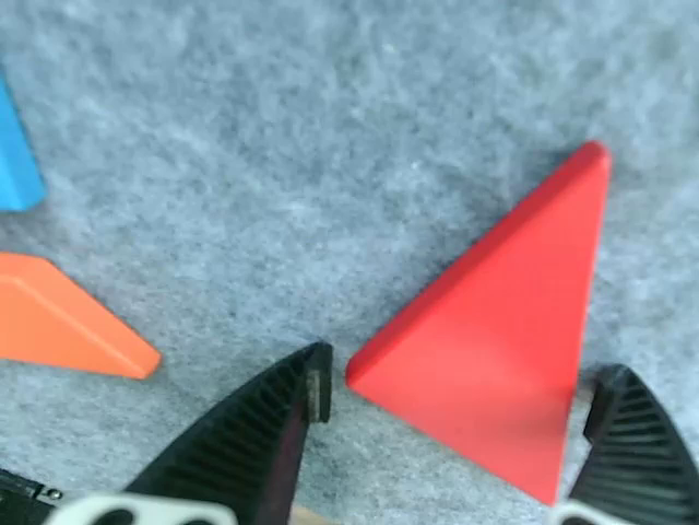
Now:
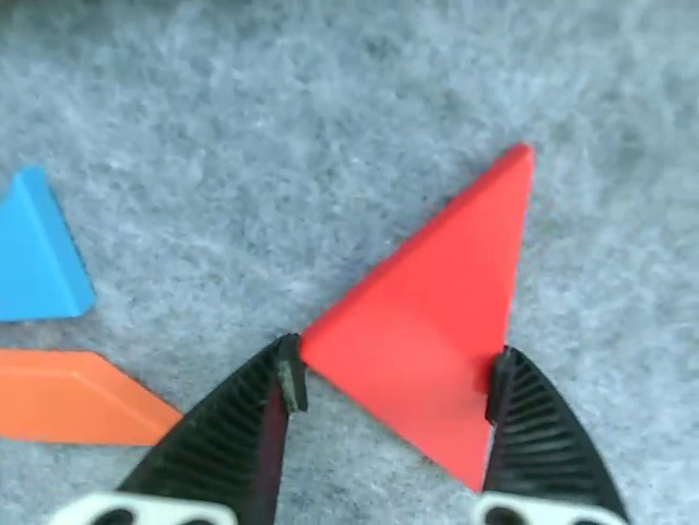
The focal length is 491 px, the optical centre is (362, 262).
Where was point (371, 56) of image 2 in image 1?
out of view
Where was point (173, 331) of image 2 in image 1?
[141, 245]
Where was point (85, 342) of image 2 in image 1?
[34, 246]
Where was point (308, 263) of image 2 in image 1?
[313, 180]
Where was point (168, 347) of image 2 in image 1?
[135, 262]
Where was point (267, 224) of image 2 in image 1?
[265, 122]
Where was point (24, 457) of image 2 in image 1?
out of view
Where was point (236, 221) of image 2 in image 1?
[227, 112]
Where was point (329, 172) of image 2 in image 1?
[355, 59]
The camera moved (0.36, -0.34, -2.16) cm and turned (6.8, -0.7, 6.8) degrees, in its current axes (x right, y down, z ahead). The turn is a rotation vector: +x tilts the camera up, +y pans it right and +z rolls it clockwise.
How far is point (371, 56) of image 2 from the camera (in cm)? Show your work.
Same point in image 1: out of view, so can't triangulate
Depth by eye ≈ 9.3 cm
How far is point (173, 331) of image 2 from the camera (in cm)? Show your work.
Same point in image 1: (141, 245)
Lens distortion: small
Without the rotation = (141, 245) rotated by (-6.8, 0.7, -6.8) degrees = (150, 329)
Disparity in x = 150 − 173 = -23 px
Pixels from centre = 150 − 362 = -212 px
Depth = (focal length × move right − pixels from centre × move ahead) / disparity = (491 × 0.36 − (-212) × (-2.16)) / (-23) = (176.76 − 457.92) / (-23) = -281.16 / (-23) = 12.2 cm
